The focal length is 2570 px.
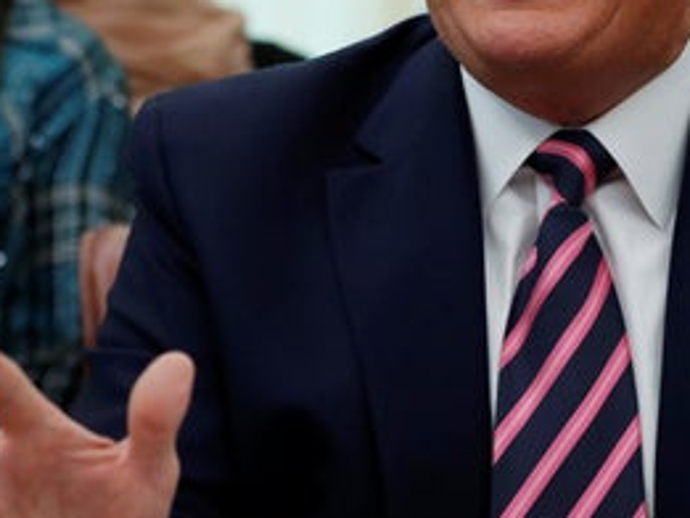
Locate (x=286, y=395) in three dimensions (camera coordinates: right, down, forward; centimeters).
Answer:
(-4, 10, 184)

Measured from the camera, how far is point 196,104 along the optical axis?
202 cm

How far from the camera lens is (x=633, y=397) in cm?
183

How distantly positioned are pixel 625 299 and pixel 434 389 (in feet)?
0.56

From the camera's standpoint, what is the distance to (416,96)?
202 cm

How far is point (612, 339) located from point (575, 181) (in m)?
0.14

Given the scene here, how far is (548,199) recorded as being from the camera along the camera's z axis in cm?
196

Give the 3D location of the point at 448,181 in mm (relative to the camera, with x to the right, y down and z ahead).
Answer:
(78, -59, 1942)

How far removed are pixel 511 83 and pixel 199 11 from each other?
1.50 meters

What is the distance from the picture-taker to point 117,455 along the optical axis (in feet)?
5.01

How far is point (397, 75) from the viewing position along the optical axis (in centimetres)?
208

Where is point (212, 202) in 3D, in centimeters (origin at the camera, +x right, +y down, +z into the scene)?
(-10, -4, 195)

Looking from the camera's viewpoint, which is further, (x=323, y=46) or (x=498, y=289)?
(x=323, y=46)

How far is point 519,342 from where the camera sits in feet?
6.08

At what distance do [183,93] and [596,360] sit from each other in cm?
41

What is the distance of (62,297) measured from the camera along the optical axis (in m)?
2.85

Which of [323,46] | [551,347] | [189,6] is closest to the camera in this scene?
[551,347]

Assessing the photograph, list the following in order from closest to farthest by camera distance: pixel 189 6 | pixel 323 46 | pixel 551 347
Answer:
pixel 551 347, pixel 189 6, pixel 323 46

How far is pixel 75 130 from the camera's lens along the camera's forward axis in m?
2.92

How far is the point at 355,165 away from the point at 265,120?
3.2 inches

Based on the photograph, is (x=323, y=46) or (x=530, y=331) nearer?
(x=530, y=331)

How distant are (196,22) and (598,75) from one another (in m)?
1.48
